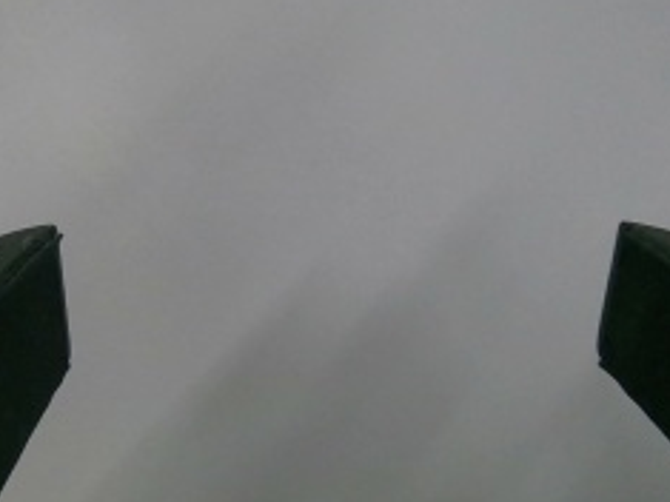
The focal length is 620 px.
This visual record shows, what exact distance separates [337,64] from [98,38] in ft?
0.25

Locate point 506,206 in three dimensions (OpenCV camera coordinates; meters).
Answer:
(0.039, -0.011, 0.149)

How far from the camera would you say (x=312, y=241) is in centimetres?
15.0

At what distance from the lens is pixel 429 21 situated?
172mm

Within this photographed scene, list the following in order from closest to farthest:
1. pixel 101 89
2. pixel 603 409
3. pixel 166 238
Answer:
pixel 603 409
pixel 166 238
pixel 101 89

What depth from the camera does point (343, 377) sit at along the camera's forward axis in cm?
13.7

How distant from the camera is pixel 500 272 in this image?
14.3 centimetres

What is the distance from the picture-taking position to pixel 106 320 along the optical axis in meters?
0.15

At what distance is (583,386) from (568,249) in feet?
0.10

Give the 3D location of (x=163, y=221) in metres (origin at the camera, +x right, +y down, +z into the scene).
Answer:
(-0.044, -0.008, 0.156)

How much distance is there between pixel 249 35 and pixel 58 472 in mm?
126

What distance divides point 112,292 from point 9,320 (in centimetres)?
7.6

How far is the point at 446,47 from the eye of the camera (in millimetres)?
168

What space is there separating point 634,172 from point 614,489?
0.227 feet

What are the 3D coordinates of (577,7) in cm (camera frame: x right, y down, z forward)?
(6.4, -6.5, 16.9)

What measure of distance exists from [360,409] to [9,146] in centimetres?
12.4

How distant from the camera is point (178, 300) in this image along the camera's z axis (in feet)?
0.48

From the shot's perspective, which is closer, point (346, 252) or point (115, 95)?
point (346, 252)

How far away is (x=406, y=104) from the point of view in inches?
6.40

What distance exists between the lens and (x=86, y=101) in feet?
0.57

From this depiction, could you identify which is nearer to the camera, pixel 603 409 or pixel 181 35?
pixel 603 409

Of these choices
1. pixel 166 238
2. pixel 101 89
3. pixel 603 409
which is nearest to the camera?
pixel 603 409
